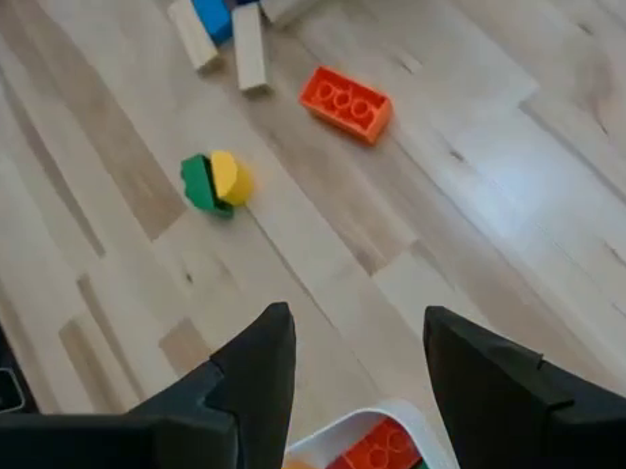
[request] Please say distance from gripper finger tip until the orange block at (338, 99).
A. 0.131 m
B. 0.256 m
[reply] B
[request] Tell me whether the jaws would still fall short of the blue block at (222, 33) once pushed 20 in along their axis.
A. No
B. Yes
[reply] A
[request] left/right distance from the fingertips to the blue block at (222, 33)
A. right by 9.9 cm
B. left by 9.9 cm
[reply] B
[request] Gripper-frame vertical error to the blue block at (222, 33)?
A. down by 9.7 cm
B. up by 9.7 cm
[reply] B
